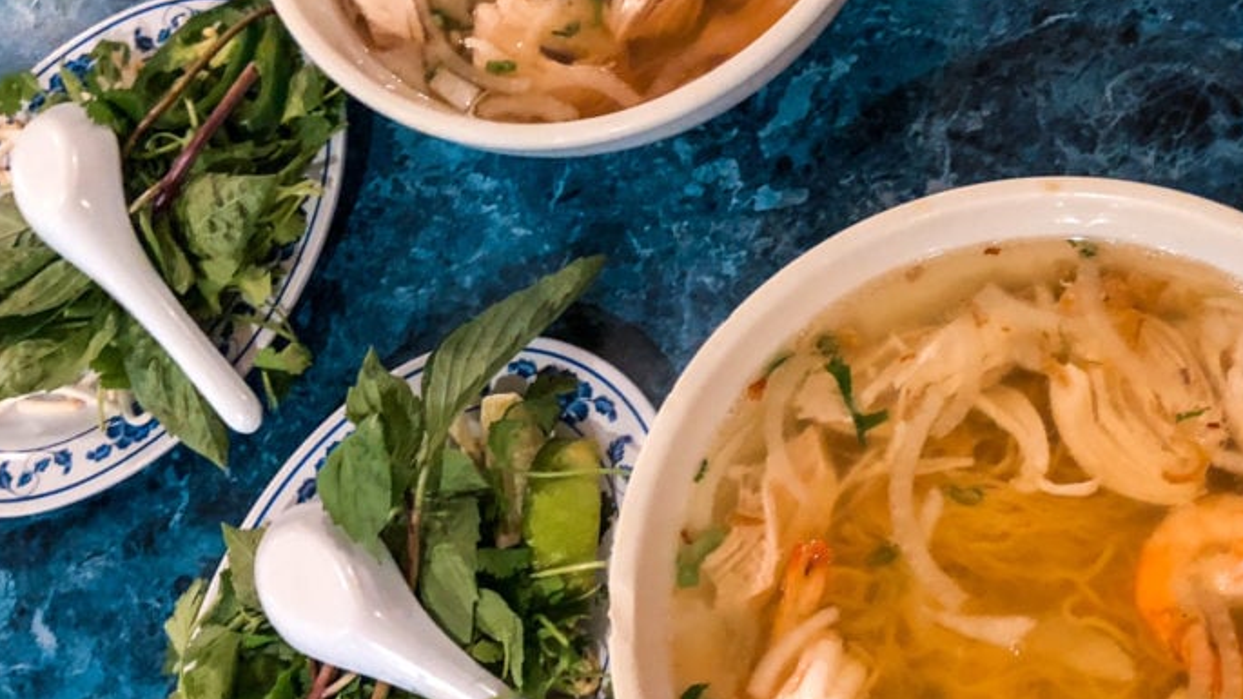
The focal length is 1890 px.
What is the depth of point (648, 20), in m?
0.582
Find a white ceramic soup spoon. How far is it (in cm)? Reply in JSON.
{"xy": [409, 643], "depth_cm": 53.7}
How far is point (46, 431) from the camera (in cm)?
66.0
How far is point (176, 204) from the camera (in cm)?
64.1
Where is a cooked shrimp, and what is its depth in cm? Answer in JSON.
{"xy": [804, 663], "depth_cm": 50.1}
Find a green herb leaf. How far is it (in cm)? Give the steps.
Location: (496, 342)
Opposite edges: (423, 409), (601, 256)
Apparent size = √((601 - 423)² + (409 - 256)²) = 235 px
Physical size ≈ 7.1 cm
Distance = focal length × physical size / apparent size = 1890 × 7.1 / 235 = 57.1 cm
